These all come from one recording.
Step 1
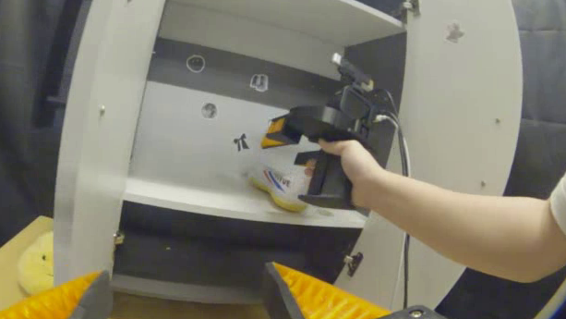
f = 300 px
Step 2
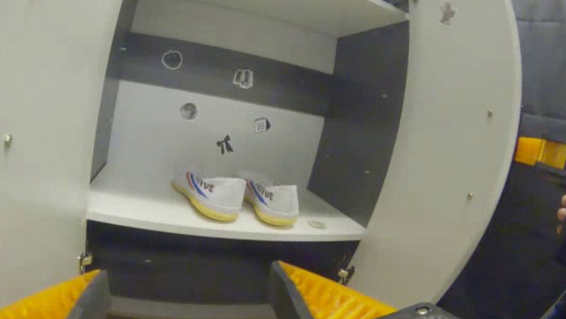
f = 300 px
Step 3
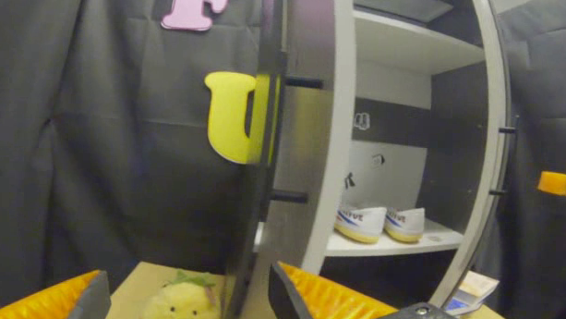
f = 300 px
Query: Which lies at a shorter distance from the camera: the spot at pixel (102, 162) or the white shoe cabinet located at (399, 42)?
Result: I'd say the white shoe cabinet located at (399, 42).
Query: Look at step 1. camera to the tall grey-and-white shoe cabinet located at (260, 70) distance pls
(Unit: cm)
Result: I'd say 64.8 cm.
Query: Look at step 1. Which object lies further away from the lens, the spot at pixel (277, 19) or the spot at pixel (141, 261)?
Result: The farther one is the spot at pixel (277, 19).
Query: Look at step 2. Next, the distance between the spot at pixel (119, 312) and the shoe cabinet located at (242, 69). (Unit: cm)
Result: Close to 62.1 cm.
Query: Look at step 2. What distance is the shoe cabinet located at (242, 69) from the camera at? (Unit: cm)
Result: 63.9 cm, roughly.
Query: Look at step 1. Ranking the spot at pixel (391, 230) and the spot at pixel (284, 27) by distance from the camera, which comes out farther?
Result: The more distant is the spot at pixel (284, 27).
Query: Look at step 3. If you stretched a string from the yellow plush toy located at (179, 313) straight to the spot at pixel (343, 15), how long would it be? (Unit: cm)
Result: approx 74.4 cm
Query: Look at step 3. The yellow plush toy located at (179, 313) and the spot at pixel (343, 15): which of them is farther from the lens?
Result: The yellow plush toy located at (179, 313), it's more distant.
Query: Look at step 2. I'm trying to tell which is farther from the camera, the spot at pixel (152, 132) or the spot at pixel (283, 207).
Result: The spot at pixel (152, 132) is further away.
